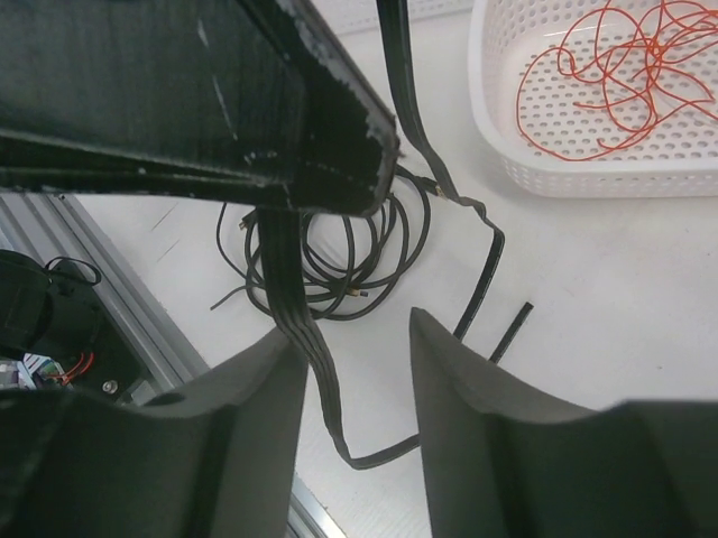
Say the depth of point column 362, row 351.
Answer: 388 millimeters
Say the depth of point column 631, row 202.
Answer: 373 millimeters
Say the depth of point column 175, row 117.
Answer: 56 millimeters
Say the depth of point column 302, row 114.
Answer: 58 millimeters
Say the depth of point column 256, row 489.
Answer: 80 millimeters
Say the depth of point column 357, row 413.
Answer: 371 millimeters
